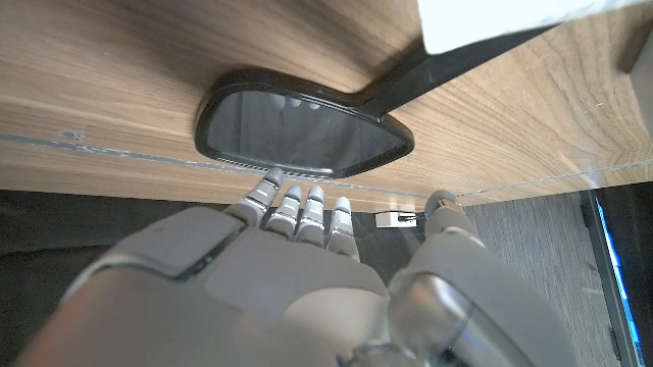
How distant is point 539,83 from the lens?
14.7 centimetres

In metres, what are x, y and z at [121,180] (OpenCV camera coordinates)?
(-0.294, -0.014, 0.320)

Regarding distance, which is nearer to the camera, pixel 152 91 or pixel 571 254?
pixel 152 91

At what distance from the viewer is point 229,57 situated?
11.8 cm

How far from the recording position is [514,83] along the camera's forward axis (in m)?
0.146

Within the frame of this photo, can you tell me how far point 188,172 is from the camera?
0.981ft

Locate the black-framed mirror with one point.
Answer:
(301, 127)

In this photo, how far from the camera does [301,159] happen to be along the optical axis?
0.255 metres

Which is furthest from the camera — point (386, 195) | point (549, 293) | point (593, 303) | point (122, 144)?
point (549, 293)

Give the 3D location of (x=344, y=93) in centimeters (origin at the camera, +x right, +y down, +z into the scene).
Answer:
(0.9, -6.0, 14.9)

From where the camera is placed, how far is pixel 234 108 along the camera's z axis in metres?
0.154

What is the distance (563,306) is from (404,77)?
187.9cm

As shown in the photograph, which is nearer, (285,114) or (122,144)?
(285,114)

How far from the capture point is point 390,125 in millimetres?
176

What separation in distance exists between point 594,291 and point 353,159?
5.825 ft

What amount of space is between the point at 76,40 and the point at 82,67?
0.071 ft

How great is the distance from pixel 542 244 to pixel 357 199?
1533 mm

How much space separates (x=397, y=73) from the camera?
12.6 cm
